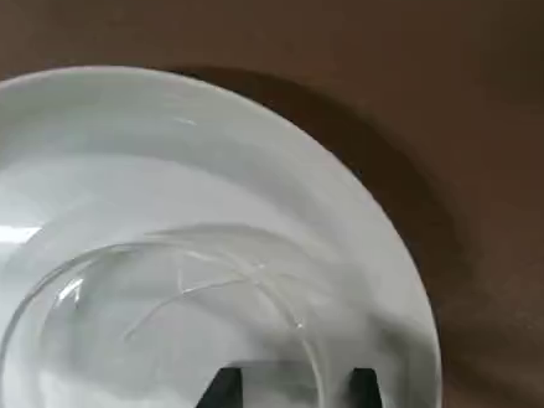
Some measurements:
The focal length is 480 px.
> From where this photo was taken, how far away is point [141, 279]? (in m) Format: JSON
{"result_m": 0.160}
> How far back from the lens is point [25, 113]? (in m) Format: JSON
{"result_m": 0.142}
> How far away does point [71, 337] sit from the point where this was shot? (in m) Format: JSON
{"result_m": 0.166}
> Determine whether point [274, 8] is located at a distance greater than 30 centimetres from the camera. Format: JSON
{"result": false}
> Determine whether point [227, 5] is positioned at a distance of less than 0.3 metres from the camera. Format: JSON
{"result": true}
